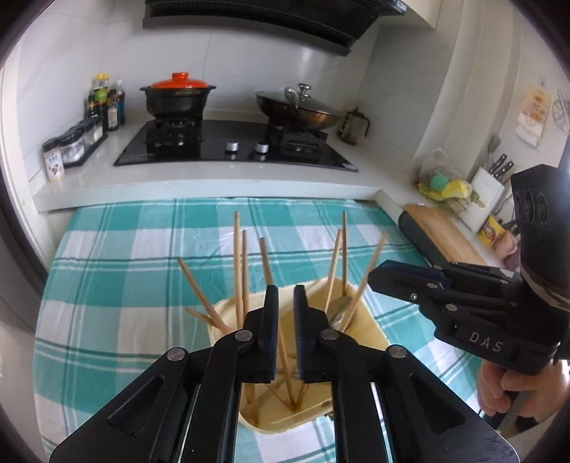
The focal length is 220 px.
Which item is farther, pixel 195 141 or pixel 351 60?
pixel 351 60

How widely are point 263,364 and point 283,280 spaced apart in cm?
31.0

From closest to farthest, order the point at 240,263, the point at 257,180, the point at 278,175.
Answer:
the point at 240,263
the point at 257,180
the point at 278,175

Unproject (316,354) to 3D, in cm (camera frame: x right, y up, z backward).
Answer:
(1.2, -4.2, -7.0)

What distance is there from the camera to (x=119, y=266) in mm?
303

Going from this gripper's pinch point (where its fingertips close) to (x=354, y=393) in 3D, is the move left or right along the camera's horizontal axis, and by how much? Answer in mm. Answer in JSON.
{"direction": "right", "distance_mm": 21}

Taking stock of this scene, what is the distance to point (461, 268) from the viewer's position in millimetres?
132

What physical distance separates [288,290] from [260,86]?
3.095 ft

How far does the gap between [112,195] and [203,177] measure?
225mm

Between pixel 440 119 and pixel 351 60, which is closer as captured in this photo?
pixel 440 119

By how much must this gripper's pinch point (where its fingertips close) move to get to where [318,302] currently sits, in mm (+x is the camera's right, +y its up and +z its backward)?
(39, -40, -106)

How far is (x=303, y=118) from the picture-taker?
23.90 inches

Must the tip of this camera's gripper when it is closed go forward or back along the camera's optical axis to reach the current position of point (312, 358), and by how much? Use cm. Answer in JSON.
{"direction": "back", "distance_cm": 6.3}

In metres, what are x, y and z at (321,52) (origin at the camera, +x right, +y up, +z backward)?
(0.181, 0.861, -0.753)

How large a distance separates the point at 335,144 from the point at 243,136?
421 millimetres

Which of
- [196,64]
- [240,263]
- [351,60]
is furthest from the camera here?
[351,60]

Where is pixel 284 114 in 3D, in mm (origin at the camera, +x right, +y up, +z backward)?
(5, 374, -608)

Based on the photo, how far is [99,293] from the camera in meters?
0.26

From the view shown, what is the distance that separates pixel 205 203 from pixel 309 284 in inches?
13.40

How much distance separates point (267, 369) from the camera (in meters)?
0.07

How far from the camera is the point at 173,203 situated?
0.44m

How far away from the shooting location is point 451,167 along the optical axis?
65.7 cm

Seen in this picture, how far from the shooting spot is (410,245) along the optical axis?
55.4cm

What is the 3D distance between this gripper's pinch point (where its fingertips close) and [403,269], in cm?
8.5

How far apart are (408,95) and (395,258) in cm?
71.4

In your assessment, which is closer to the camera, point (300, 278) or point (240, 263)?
point (240, 263)

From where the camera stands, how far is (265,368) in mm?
66
